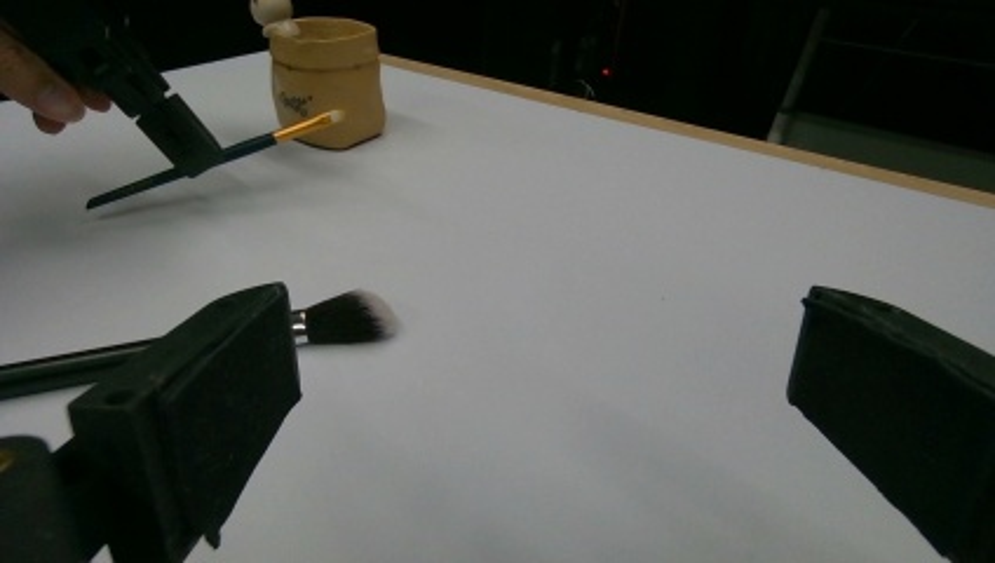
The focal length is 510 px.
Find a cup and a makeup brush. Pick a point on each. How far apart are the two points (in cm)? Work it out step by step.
Cup: at (327, 57), depth ≈ 33.9 cm
Makeup brush: at (350, 320), depth ≈ 21.0 cm
Offset in the image plane ≈ 17.4 cm
Depth offset = 33.9 - 21.0 = 12.9 cm
Total distance = sqrt(offset in the image plane^2 + depth offset^2) = sqrt(17.4^2 + 12.9^2) = 21.7 cm
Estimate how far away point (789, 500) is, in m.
0.16
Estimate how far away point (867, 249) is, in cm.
28.4
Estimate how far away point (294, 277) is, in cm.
25.0
